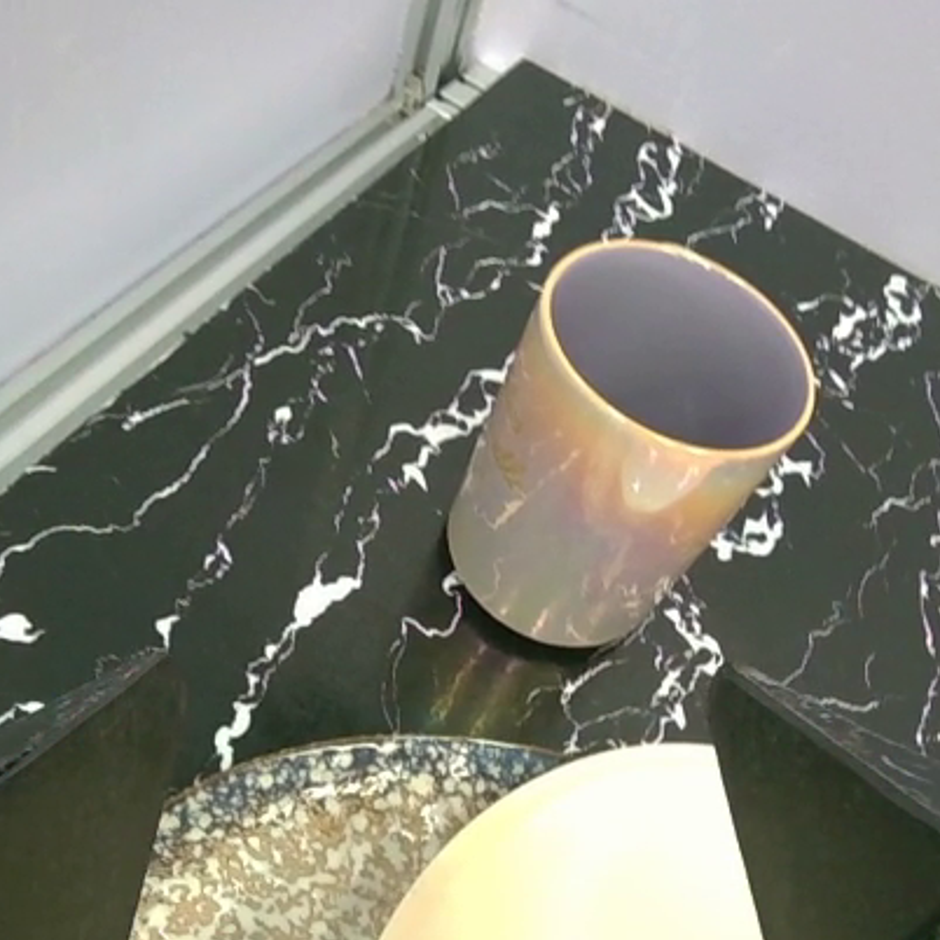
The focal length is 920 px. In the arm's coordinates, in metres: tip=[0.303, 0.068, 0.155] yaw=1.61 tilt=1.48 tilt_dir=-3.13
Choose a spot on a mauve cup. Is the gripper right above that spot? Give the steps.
Mauve cup: at (658, 391)
Spot straight below the gripper: (334, 903)
Offset right in the image ≈ 0.089 m
Offset up in the image ≈ 0.163 m
Image right, in the arm's axes = (cos(yaw), sin(yaw)) = (cos(1.61), sin(1.61)) = (-0.039, 0.999)
Image up, in the arm's axes = (-sin(yaw), cos(yaw)) = (-0.999, -0.039)
Move = offset right × image right + offset up × image up = 0.089 × (-0.039, 0.999) + 0.163 × (-0.999, -0.039) = (-0.166, 0.083) m
Target = tip + move = (0.303, 0.068) + (-0.166, 0.083) = (0.137, 0.151) m
Distance to move = √((-0.166)² + 0.083²) = 0.186 m
Lined up (within 0.02 m)? 0.186 ≥ 0.02, so no
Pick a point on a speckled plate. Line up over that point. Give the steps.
Speckled plate: at (284, 864)
Spot straight below the gripper: (334, 903)
Offset right in the image ≈ -0.016 m
Offset up in the image ≈ 0.010 m
Image right, in the arm's axes = (cos(yaw), sin(yaw)) = (cos(1.61), sin(1.61)) = (-0.039, 0.999)
Image up, in the arm's axes = (-sin(yaw), cos(yaw)) = (-0.999, -0.039)
Move = offset right × image right + offset up × image up = -0.016 × (-0.039, 0.999) + 0.010 × (-0.999, -0.039) = (-0.009, -0.016) m
Target = tip + move = (0.303, 0.068) + (-0.009, -0.016) = (0.294, 0.052) m
Distance to move = √((-0.009)² + (-0.016)²) = 0.018 m
Already lined up (within 0.02 m)? 0.018 < 0.02, so yes
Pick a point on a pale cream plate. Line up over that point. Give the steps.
Pale cream plate: at (576, 936)
Spot straight below the gripper: (334, 903)
Offset right in the image ≈ 0.068 m
Offset up in the image ≈ -0.007 m
Image right, in the arm's axes = (cos(yaw), sin(yaw)) = (cos(1.61), sin(1.61)) = (-0.039, 0.999)
Image up, in the arm's axes = (-sin(yaw), cos(yaw)) = (-0.999, -0.039)
Move = offset right × image right + offset up × image up = 0.068 × (-0.039, 0.999) + (-0.007) × (-0.999, -0.039) = (0.004, 0.068) m
Target = tip + move = (0.303, 0.068) + (0.004, 0.068) = (0.307, 0.136) m
Distance to move = √(0.004² + 0.068²) = 0.068 m
Already lined up (within 0.02 m)? 0.068 ≥ 0.02, so no
